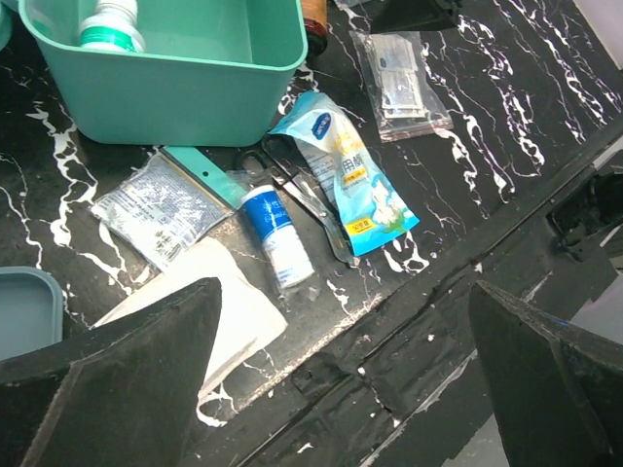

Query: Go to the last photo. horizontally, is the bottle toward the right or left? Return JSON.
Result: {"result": "left"}
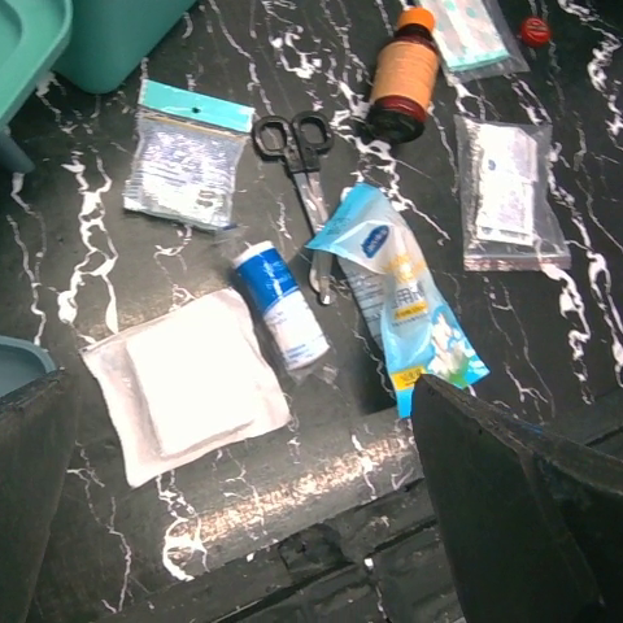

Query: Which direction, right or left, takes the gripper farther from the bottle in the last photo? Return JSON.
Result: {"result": "left"}
